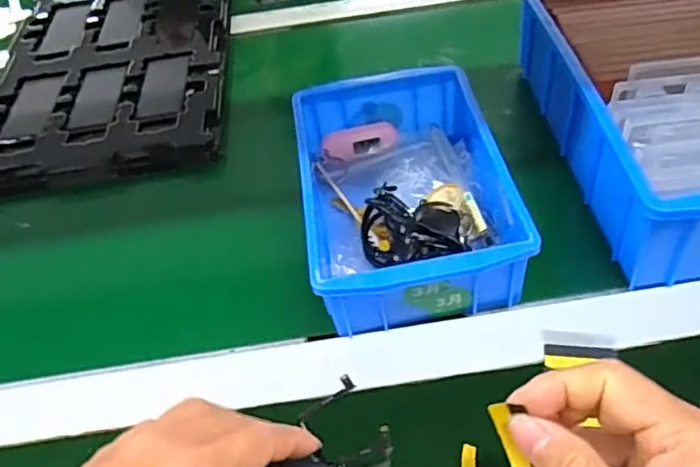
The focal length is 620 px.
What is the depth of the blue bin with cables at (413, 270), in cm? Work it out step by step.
Edges: (391, 73), (436, 319)
Actual size ≈ 17.7 cm
Size in the image = √((436 − 391)² + (319 − 73)²) = 250 px
Distance = focal length × actual size ÷ size in the image = 620 × 17.7 ÷ 250 = 43.9 cm
